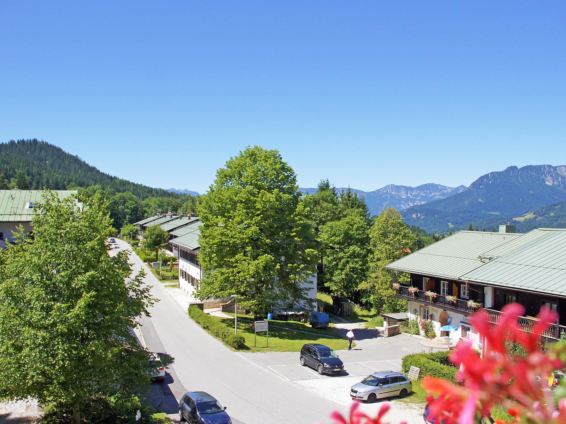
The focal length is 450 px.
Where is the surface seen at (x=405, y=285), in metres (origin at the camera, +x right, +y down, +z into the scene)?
(12.25, 7.39, 45.25)

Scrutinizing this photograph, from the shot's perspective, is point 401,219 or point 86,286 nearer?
point 86,286

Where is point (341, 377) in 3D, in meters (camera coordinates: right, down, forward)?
(3.49, 9.94, 26.74)

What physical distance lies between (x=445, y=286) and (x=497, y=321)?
8.11m

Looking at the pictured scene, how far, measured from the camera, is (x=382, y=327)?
43.2m

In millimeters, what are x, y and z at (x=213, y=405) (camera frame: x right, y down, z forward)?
(-2950, 8294, 18919)

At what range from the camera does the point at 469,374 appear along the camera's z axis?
1.68 m

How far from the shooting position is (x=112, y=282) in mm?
15129

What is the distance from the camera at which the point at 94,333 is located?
1466cm

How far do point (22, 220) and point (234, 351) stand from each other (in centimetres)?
2552

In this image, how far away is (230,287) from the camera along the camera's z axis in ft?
117

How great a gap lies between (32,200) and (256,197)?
25173 mm

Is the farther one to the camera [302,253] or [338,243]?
[338,243]

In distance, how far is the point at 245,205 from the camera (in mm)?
36640

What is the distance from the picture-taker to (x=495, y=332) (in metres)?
1.65

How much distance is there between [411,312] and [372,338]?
444 cm

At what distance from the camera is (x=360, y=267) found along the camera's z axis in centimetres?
5347

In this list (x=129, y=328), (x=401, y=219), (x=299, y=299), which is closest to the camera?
(x=129, y=328)

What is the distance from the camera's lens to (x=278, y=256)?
36721 mm

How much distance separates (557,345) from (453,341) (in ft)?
116

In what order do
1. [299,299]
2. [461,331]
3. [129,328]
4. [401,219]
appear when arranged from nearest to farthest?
[129,328], [461,331], [299,299], [401,219]

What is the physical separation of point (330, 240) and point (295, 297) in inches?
761

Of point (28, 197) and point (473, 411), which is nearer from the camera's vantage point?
point (473, 411)
